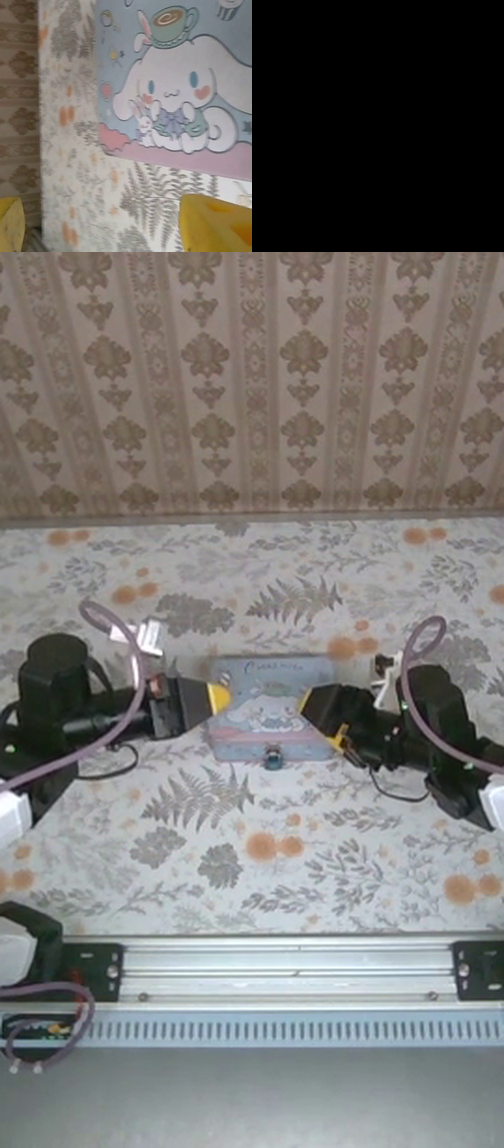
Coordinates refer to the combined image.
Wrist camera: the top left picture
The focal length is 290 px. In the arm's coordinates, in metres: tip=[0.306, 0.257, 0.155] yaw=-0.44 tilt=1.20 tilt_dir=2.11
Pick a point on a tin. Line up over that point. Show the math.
Tin: pixel (216, 60)
Going straight down, the gripper lands at: (244, 187)
Gap right in the picture ≈ -0.009 m
Gap up in the picture ≈ 0.055 m
Picture right, in the arm's axes = (cos(yaw), sin(yaw)) = (cos(-0.44), sin(-0.44)) = (0.905, -0.426)
Picture up, in the arm's axes = (-sin(yaw), cos(yaw)) = (0.426, 0.905)
Move = gap right * picture right + gap up * picture up = -0.009 * (0.905, -0.426) + 0.055 * (0.426, 0.905) = (0.015, 0.054) m
Goal = tip + move = (0.306, 0.257) + (0.015, 0.054) = (0.321, 0.311) m
Length of the move = sqrt(0.015^2 + 0.054^2) = 0.056 m
Lined up before the move (within 0.02 m)? 0.056 >= 0.02, so no
